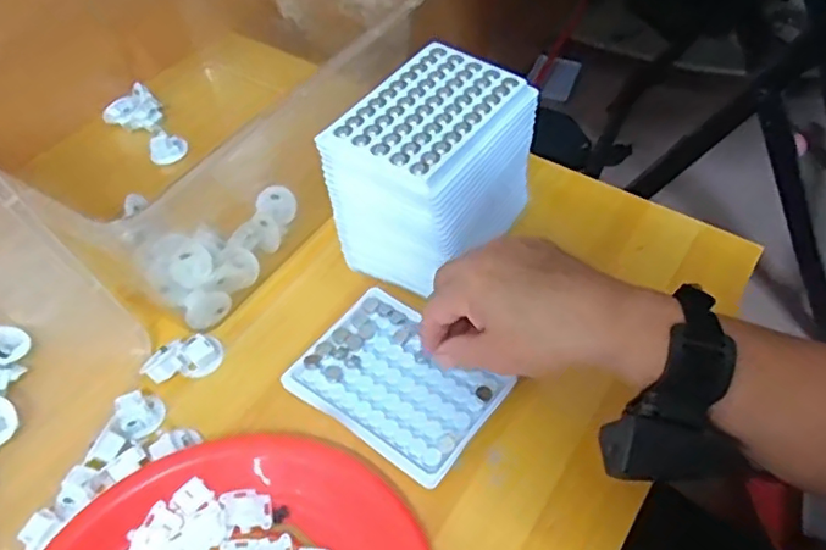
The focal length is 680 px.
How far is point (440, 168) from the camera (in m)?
0.444
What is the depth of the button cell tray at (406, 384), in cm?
46.2
